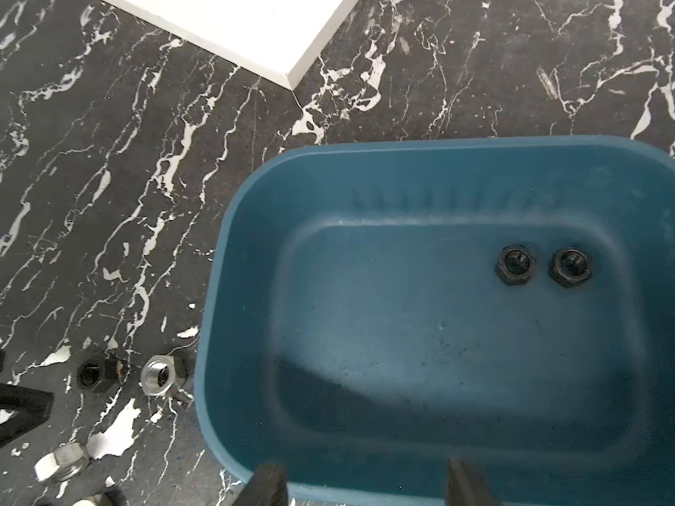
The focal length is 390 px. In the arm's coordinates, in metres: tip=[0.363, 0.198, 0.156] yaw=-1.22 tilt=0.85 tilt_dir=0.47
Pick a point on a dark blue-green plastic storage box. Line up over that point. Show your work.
Dark blue-green plastic storage box: pixel (427, 145)
Where the gripper would land: (401, 449)
Gap right in the image ≈ 0.022 m
Gap up in the image ≈ 0.143 m
Image right, in the arm's axes = (cos(yaw), sin(yaw)) = (cos(-1.22), sin(-1.22)) = (0.344, -0.939)
Image up, in the arm's axes = (-sin(yaw), cos(yaw)) = (0.939, 0.344)
Move = gap right × image right + gap up × image up = 0.022 × (0.344, -0.939) + 0.143 × (0.939, 0.344) = (0.142, 0.029) m
New position = tip + move = (0.363, 0.198) + (0.142, 0.029) = (0.505, 0.227) m
Length of the move = √(0.142² + 0.029²) = 0.145 m
Lined up before the move (within 0.02 m)? 0.145 ≥ 0.02, so no
